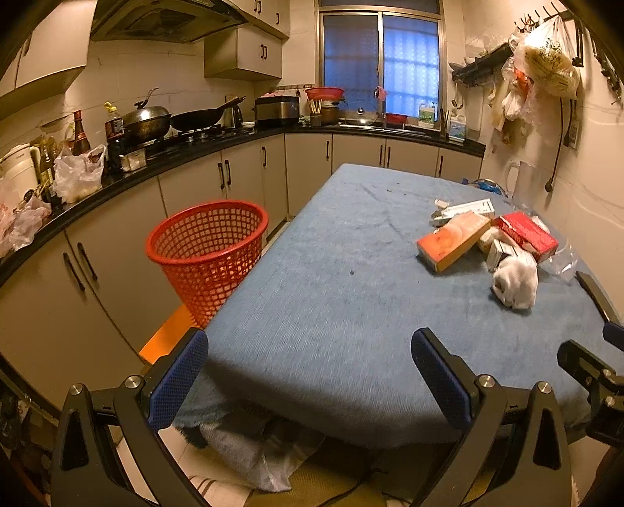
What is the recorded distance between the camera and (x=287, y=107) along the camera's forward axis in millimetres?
1468

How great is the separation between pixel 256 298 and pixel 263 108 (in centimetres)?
173.0

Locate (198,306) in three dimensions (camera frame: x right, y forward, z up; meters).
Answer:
(-0.183, 0.358, -0.077)

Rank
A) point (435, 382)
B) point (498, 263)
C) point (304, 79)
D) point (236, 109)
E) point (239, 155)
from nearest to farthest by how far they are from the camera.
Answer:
1. point (435, 382)
2. point (498, 263)
3. point (239, 155)
4. point (236, 109)
5. point (304, 79)

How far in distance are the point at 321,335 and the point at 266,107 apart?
1.768m

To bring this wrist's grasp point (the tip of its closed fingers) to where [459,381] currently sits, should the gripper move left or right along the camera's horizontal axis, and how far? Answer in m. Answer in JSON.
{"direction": "right", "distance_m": 0.053}

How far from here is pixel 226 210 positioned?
1.454 ft

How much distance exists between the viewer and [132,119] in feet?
2.214

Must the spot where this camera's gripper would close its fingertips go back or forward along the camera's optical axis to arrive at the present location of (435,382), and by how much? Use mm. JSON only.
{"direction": "back", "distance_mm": 50}

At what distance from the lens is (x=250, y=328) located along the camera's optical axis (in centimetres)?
19.7

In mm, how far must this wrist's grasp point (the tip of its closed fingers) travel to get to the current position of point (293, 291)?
109

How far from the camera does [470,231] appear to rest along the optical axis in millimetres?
248

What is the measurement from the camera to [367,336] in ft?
0.626

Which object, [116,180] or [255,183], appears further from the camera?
[255,183]

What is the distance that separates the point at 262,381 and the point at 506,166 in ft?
4.836

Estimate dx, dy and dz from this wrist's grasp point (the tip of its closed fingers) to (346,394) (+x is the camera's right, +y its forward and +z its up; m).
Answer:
(0.026, 0.020, -0.060)

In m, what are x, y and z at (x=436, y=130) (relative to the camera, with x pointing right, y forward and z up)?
(1.088, 1.631, 1.113)

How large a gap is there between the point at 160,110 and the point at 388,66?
1948 millimetres

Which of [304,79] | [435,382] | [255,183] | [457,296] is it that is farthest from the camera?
[304,79]

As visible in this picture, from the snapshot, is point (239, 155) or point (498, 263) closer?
point (498, 263)

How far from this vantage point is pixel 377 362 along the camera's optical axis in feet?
0.553

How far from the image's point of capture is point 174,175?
0.753 metres

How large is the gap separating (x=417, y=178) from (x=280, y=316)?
2.009ft

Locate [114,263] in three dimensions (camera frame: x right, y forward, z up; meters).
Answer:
(-0.615, 0.567, -0.011)

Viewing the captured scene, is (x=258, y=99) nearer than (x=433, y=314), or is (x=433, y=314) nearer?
(x=433, y=314)

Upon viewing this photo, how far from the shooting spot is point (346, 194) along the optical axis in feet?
1.574

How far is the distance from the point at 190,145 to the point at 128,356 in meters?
0.908
